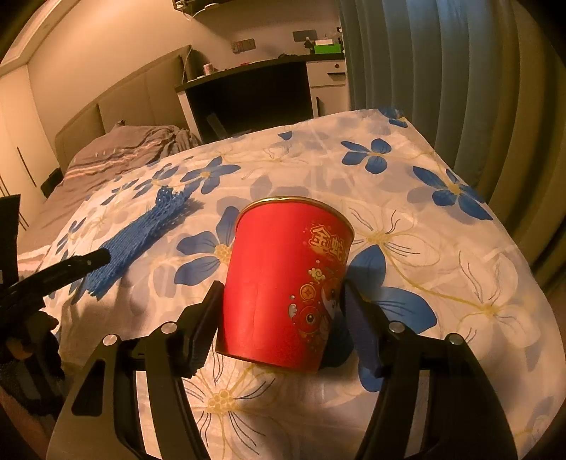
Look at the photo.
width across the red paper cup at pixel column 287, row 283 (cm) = 6
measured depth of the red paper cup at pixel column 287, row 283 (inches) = 4
